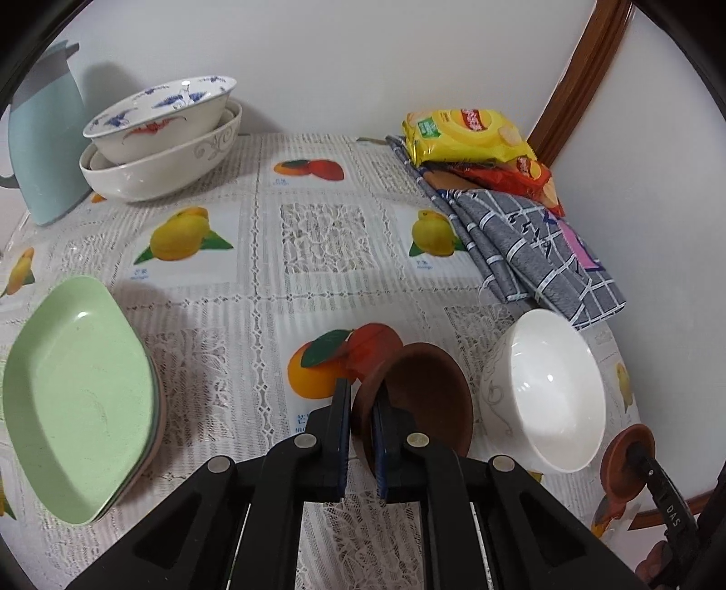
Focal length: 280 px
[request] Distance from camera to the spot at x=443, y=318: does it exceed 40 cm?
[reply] No.
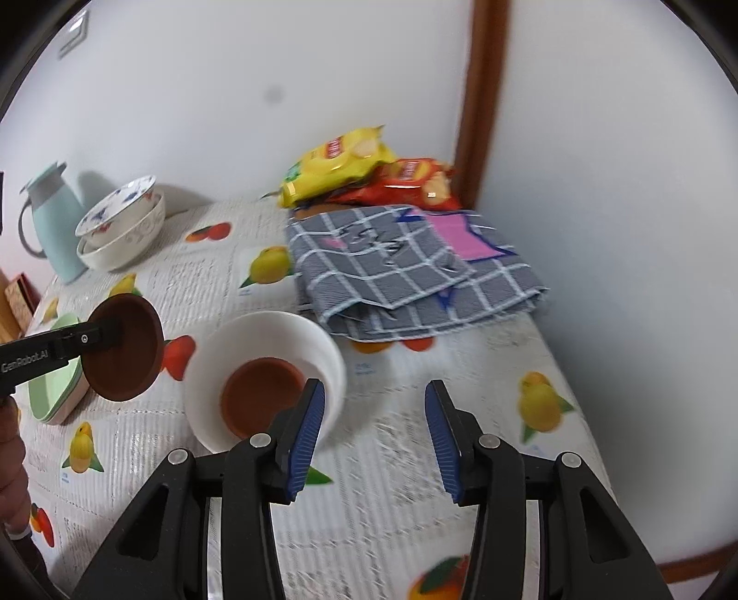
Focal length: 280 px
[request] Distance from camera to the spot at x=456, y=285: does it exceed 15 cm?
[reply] Yes.
